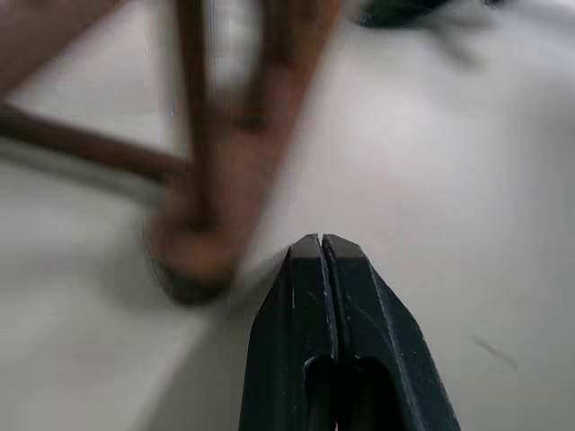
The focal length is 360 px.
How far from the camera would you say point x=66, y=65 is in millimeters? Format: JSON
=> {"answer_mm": 125}
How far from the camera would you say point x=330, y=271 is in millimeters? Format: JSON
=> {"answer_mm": 76}
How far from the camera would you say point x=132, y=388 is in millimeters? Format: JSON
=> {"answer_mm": 79}
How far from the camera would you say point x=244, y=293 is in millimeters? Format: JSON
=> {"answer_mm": 92}
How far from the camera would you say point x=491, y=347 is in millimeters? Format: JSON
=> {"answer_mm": 94}
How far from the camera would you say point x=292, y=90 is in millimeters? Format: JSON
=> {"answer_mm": 126}
